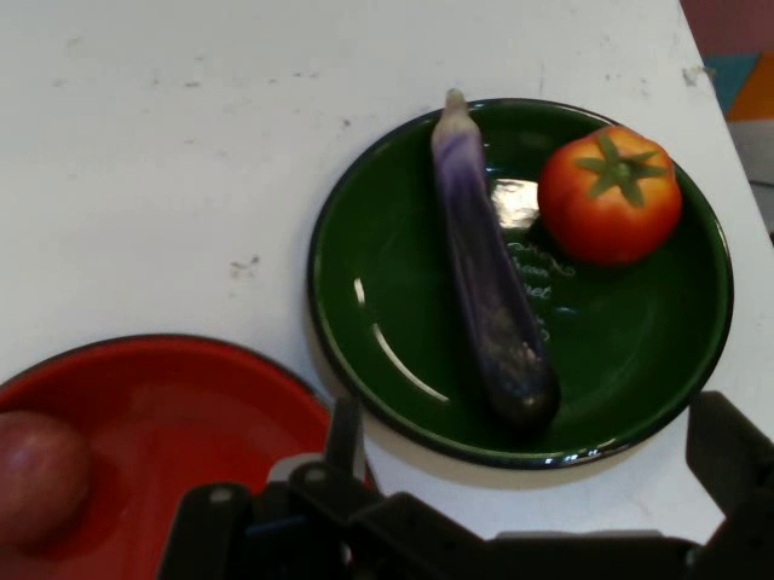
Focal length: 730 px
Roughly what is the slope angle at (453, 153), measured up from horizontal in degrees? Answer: 12
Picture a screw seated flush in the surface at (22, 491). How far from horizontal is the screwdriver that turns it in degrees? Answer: 51
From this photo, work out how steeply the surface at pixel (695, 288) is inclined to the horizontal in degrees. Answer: 60
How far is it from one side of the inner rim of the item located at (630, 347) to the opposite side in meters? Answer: 0.212
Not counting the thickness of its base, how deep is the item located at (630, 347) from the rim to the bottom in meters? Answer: 0.032
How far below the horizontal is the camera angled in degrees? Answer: 62
